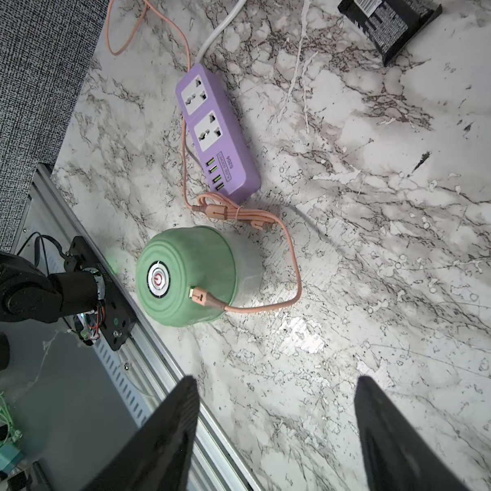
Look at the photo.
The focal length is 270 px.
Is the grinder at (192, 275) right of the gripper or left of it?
left
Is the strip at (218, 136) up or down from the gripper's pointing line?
up
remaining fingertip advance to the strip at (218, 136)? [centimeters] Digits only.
27.0
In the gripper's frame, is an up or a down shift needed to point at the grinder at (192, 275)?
down
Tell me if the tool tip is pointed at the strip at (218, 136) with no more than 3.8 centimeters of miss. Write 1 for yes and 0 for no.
0
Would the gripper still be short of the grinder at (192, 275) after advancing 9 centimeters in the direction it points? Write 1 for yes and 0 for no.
1
